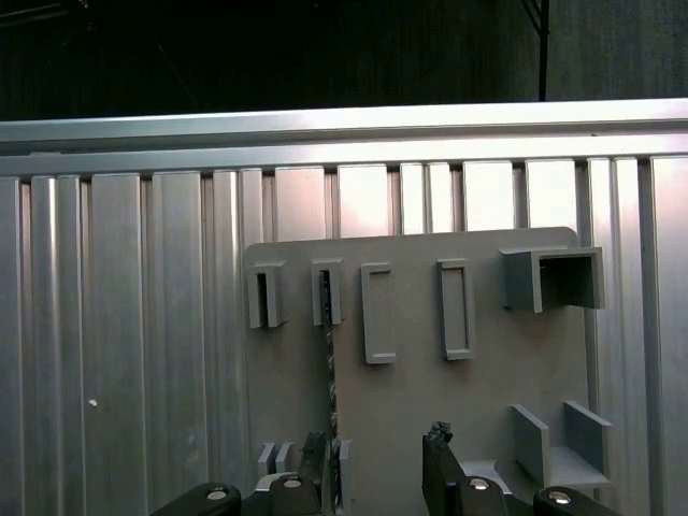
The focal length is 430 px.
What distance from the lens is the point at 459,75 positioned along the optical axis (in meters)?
1.060

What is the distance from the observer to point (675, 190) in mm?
268

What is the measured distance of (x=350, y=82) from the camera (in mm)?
1064

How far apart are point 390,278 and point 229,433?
0.464ft

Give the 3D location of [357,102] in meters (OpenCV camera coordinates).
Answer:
(0.038, -0.402, 1.062)

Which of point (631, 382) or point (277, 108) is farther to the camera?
point (277, 108)

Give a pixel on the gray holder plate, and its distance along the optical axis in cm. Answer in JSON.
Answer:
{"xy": [473, 387], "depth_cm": 26.2}

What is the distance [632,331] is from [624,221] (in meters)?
0.070

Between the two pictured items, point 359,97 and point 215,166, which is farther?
point 359,97

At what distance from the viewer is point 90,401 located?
0.270m

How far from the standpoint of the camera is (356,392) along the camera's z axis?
262mm

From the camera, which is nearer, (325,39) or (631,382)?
(631,382)

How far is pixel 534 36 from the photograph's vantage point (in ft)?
3.489

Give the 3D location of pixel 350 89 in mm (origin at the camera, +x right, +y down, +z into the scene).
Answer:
(22, -436, 1064)

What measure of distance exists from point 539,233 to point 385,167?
0.104 meters

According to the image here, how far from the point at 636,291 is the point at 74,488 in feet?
1.248

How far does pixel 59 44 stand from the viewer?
1096mm

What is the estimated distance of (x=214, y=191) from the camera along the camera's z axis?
0.270 meters
